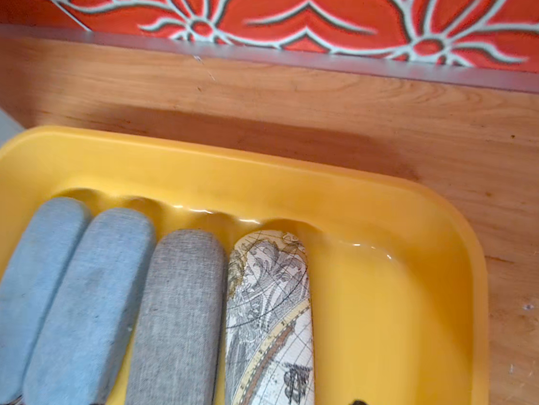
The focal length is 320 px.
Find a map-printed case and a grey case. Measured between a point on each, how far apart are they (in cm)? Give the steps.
Map-printed case: at (269, 353), depth ≈ 21.2 cm
Grey case: at (174, 349), depth ≈ 22.2 cm
Gap across the image ≈ 6.4 cm
Depth gap = 22.2 - 21.2 = 1.0 cm
Total distance = √(gap across the image² + depth gap²) = √(6.4² + 1.0²) = 6.5 cm
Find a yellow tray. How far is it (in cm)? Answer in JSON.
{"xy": [225, 153], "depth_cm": 22.7}
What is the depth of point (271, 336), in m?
0.215
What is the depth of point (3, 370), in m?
0.247
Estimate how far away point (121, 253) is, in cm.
25.5
